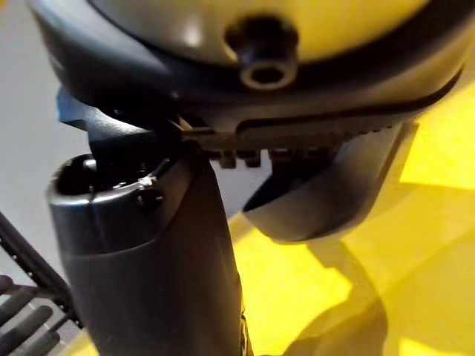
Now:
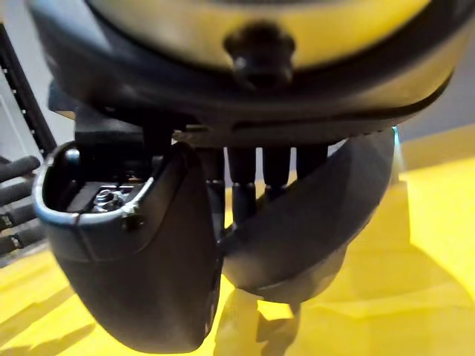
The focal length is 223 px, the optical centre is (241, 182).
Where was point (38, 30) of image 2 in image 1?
on the gripper
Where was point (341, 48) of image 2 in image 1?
moved
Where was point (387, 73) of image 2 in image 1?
on the gripper
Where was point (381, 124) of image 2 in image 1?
on the gripper
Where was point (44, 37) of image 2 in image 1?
on the gripper
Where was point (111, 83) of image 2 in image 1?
on the gripper
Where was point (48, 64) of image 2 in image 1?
on the gripper
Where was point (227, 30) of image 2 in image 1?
moved
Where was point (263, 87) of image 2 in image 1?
on the gripper
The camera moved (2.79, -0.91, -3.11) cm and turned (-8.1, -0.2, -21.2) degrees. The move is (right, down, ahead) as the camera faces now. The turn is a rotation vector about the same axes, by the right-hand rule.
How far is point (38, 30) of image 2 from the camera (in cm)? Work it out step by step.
In image 1: it moves with the camera, so can't triangulate
Estimated depth ≈ 4.6 cm
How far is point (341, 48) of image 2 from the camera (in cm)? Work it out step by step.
In image 1: it moved, so can't triangulate
Estimated depth ≈ 4.9 cm
